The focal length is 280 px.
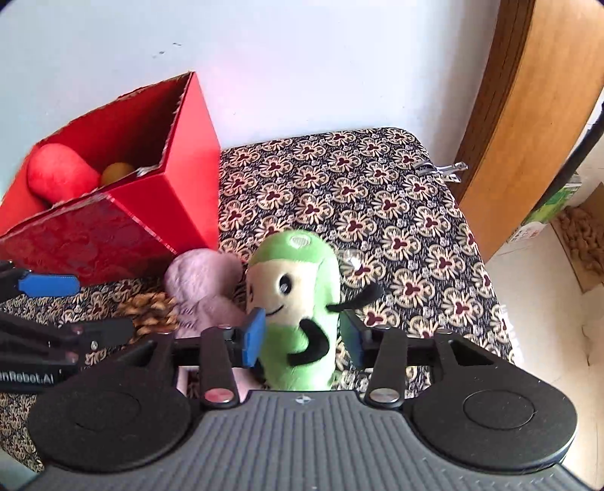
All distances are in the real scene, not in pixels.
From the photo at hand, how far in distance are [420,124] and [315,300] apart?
39.1cm

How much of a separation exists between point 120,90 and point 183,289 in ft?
1.009

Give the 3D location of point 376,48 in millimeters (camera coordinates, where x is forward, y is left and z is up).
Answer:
(307, -103, 268)

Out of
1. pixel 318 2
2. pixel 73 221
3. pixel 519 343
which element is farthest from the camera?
pixel 519 343

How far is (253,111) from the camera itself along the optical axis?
1.222 ft

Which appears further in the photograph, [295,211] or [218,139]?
[218,139]

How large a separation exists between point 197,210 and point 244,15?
247 millimetres

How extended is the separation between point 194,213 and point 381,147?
27.3 cm

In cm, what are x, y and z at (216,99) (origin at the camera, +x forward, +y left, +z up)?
(34.5, 12.0, 20.3)

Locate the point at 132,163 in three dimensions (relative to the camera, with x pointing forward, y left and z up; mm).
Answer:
(372, 267, 128)

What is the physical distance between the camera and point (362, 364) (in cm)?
9.1

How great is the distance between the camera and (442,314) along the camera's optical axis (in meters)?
0.244

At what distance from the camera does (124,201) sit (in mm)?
191

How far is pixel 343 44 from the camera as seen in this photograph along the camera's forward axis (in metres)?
0.301

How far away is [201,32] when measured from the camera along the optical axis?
259 mm

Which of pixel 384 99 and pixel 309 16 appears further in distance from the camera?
pixel 384 99

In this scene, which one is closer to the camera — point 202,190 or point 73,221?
point 73,221

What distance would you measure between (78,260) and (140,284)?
83 mm

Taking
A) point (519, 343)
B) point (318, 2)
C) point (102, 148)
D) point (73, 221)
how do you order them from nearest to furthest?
point (73, 221), point (318, 2), point (102, 148), point (519, 343)

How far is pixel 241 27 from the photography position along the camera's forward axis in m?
0.264

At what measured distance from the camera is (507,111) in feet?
1.062

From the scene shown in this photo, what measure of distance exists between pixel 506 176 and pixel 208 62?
0.588m

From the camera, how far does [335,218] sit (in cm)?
31.3
